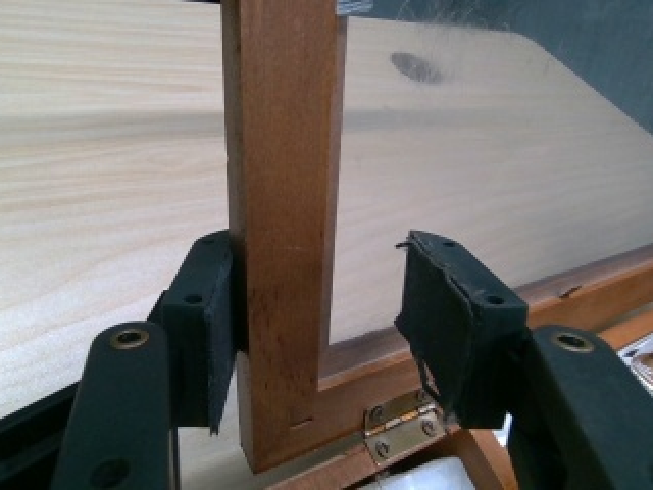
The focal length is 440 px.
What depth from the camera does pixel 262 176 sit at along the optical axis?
0.073 meters

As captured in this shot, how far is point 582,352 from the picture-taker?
0.067m

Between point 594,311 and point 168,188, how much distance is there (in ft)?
0.624

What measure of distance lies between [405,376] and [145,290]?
0.112 metres

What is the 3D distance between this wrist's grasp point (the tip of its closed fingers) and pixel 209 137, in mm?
159

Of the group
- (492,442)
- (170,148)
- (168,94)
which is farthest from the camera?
(168,94)

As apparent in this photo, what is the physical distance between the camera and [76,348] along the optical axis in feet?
0.487

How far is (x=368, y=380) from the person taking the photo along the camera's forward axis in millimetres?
100

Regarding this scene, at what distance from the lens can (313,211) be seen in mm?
79

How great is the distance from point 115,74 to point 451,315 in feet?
0.815

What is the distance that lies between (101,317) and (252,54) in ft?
0.425

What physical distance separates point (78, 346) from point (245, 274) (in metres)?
0.105

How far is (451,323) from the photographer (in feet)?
0.265

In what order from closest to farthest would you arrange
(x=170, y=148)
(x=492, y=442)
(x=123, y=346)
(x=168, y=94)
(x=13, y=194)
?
(x=123, y=346) → (x=492, y=442) → (x=13, y=194) → (x=170, y=148) → (x=168, y=94)

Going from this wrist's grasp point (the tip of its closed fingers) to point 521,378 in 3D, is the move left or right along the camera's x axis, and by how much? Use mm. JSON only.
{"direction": "right", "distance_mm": 31}

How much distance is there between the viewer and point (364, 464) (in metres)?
0.111

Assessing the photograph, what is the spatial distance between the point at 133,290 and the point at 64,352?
0.034 meters

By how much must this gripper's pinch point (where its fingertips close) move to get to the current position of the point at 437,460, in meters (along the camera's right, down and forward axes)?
(0.031, 0.053, 0.012)

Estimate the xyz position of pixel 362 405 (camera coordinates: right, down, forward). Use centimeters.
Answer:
(0.8, 3.6, 10.0)

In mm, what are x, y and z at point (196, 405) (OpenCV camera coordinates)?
(-22, 27, 73)

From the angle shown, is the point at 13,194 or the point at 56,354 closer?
the point at 56,354

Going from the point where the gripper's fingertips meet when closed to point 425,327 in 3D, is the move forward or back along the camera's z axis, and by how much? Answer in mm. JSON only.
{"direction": "back", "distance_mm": 24}

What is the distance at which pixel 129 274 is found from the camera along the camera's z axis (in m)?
0.173

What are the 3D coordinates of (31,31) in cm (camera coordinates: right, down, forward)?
(-17.4, -12.6, 24.6)

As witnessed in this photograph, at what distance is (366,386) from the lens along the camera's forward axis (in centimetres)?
10.0

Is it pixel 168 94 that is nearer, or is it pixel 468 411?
pixel 468 411
